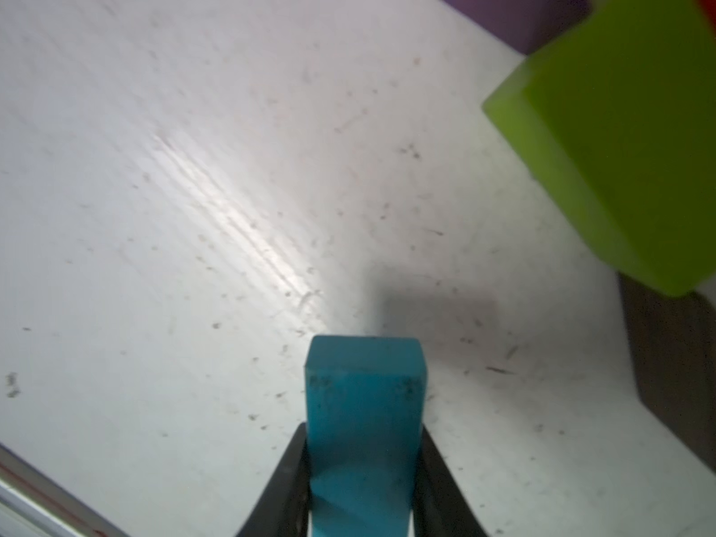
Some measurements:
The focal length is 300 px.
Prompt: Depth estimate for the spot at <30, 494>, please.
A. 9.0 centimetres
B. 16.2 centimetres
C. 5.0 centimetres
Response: B. 16.2 centimetres

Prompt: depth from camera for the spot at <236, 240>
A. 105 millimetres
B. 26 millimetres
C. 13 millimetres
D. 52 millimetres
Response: A. 105 millimetres

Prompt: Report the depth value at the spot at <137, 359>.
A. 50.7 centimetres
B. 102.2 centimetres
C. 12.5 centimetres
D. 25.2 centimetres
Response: C. 12.5 centimetres

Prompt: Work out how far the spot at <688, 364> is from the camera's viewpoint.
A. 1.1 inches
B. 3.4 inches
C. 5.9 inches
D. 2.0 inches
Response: B. 3.4 inches

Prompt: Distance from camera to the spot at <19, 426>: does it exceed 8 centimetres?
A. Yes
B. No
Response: A. Yes

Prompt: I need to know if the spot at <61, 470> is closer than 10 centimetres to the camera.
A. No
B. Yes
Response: A. No

